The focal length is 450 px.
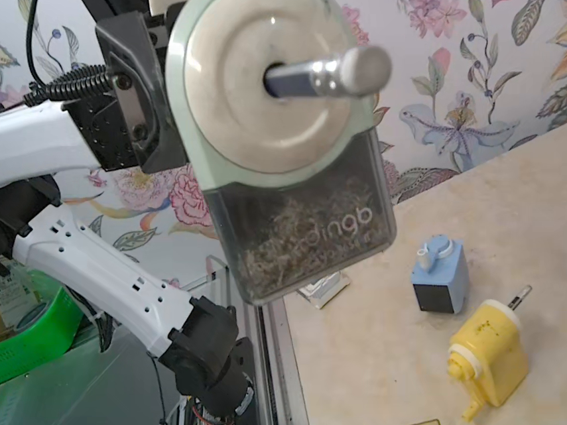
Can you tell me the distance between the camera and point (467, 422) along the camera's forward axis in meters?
0.452

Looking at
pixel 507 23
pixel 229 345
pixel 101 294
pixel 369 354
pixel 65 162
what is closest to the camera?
pixel 65 162

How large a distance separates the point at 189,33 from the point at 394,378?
0.504m

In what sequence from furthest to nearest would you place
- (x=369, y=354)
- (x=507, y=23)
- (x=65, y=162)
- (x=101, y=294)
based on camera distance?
(x=507, y=23), (x=369, y=354), (x=101, y=294), (x=65, y=162)

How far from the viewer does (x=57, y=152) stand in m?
0.364

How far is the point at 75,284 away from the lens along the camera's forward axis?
0.487 metres

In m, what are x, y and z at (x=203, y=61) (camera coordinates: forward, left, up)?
(0.115, 0.020, 0.035)

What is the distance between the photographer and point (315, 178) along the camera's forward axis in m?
0.132

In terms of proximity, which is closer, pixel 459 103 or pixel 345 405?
pixel 345 405

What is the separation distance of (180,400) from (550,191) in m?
0.639

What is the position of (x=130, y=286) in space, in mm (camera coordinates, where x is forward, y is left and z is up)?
(503, 168, -77)

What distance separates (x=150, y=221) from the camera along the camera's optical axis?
857 millimetres

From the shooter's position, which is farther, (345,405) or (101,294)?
(345,405)

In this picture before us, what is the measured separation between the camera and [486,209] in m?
0.700

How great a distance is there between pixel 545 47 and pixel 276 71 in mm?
864

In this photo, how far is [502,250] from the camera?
619 mm

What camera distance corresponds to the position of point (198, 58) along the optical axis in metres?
0.115

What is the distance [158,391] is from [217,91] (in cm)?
67.6

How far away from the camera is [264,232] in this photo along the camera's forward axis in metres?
0.133

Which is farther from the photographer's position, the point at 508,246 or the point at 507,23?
the point at 507,23

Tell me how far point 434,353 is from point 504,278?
145mm

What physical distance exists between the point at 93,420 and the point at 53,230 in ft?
1.207

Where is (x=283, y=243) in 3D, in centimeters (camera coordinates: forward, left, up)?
(13.5, 0.0, -0.9)
